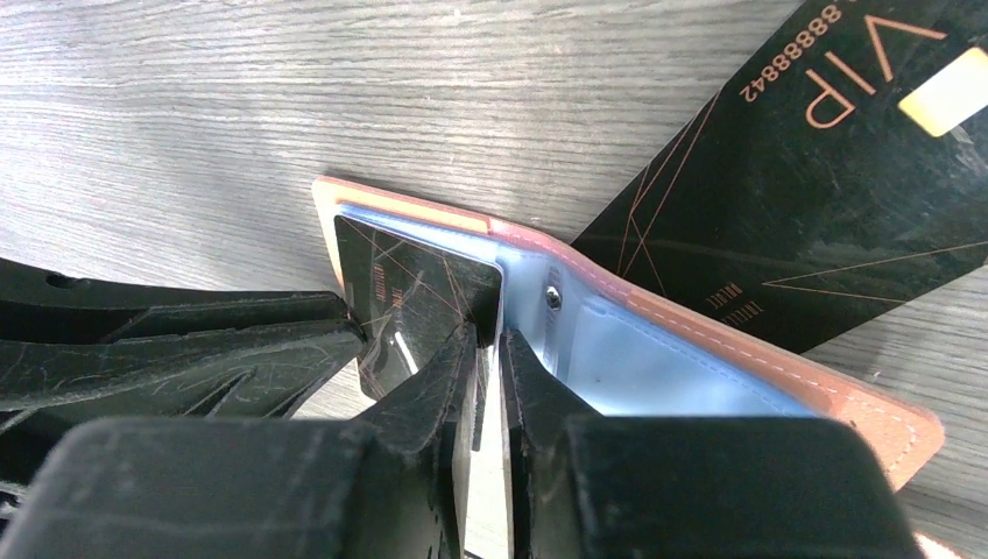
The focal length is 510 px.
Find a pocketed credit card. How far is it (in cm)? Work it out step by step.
Position in the image: (801, 214)
Edges: (732, 78), (944, 282)
Size in the image = sqrt((944 - 732)^2 + (282 - 78)^2) = 294 px
Real size ≈ 5.4 cm
Distance = focal length * real size / size in the image = 510 * 5.4 / 294 = 9.4 cm
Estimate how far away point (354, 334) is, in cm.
17.2
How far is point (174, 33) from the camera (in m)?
0.15
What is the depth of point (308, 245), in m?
0.18
